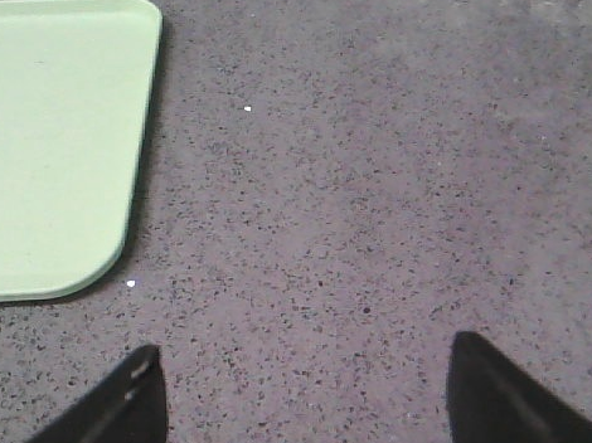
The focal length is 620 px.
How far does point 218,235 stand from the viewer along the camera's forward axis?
33.0cm

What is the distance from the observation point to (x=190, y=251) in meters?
0.325

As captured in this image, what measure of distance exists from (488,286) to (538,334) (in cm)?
3.2

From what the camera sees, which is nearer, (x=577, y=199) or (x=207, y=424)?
(x=207, y=424)

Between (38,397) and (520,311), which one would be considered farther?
(520,311)

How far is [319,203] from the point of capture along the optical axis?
0.344 meters

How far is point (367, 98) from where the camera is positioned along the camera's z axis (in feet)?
1.319

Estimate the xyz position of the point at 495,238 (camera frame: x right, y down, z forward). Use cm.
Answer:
(10.5, 0.9, 32.5)

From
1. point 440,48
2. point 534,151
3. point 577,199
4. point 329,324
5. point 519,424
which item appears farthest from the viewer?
point 440,48

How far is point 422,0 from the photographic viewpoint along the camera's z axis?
477 millimetres

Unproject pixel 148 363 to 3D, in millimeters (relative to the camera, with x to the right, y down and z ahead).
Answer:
(-24, 23, 103)

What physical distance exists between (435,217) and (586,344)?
0.096 meters

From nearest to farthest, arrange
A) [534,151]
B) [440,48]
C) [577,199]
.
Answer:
[577,199], [534,151], [440,48]

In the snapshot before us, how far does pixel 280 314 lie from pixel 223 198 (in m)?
0.083

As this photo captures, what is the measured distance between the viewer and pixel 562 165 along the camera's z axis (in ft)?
1.174

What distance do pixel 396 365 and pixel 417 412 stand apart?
0.023m

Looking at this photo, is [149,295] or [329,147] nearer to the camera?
[149,295]

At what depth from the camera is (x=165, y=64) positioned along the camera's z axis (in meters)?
0.431

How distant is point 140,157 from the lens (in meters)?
0.372

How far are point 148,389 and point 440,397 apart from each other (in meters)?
0.197

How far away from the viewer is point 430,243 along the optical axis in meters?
0.323

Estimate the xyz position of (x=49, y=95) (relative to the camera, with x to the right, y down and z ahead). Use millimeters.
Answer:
(-161, -83, 408)

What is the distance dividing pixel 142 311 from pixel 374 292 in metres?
0.113
